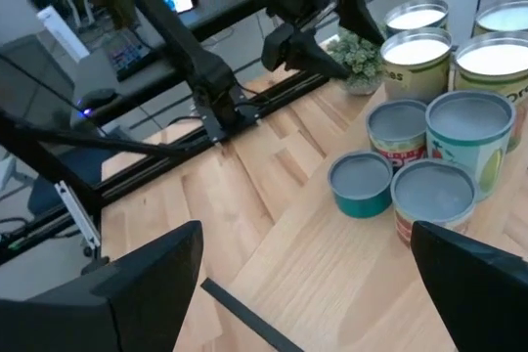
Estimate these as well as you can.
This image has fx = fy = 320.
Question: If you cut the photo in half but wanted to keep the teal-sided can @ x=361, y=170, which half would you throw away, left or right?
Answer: left

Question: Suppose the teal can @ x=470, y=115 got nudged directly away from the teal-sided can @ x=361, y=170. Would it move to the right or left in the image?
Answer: right

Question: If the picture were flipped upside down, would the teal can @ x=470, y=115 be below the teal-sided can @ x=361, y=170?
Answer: yes

